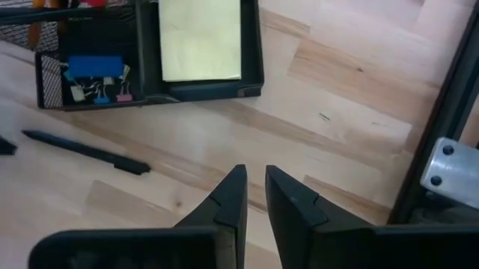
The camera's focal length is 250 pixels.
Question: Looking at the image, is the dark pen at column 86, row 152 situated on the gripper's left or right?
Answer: Left

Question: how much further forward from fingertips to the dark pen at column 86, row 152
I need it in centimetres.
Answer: 13.9 cm

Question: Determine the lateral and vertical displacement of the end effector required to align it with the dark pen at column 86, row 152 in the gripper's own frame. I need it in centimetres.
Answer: Left 17.2 cm; down 5.3 cm

